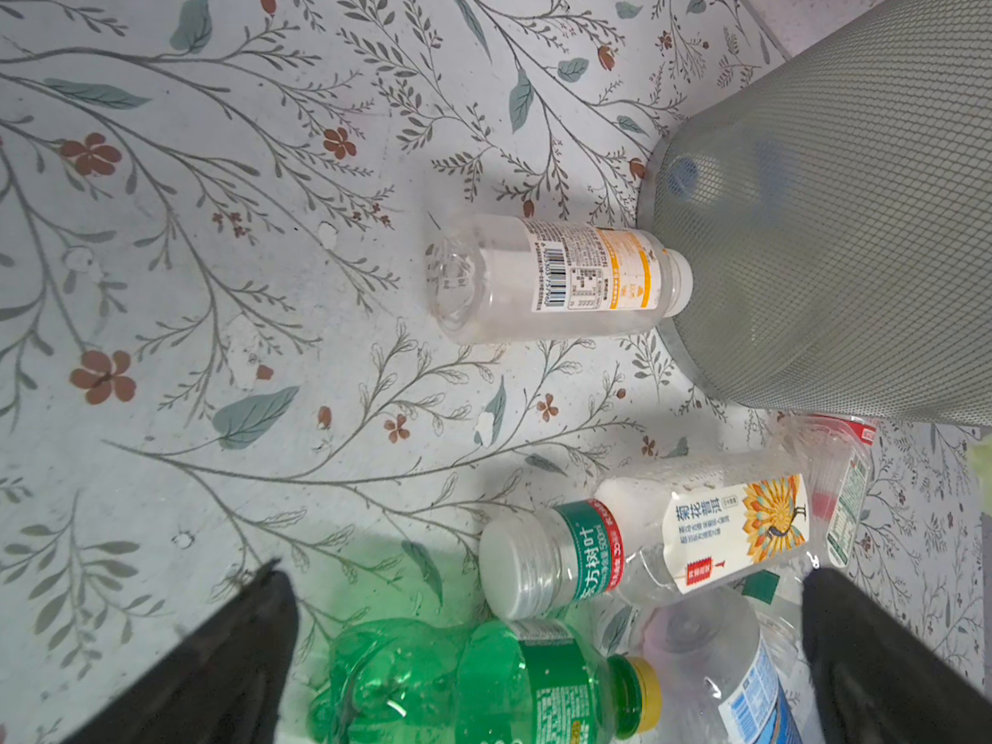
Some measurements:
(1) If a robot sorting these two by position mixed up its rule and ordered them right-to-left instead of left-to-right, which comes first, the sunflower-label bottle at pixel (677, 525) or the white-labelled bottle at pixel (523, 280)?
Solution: The sunflower-label bottle.
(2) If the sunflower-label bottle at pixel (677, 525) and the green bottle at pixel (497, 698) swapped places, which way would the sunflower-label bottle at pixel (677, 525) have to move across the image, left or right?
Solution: Left.
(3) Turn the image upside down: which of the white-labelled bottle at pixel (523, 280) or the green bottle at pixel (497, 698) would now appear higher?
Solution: The green bottle.
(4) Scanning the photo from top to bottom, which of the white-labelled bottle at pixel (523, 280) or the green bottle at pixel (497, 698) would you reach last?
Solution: The green bottle.
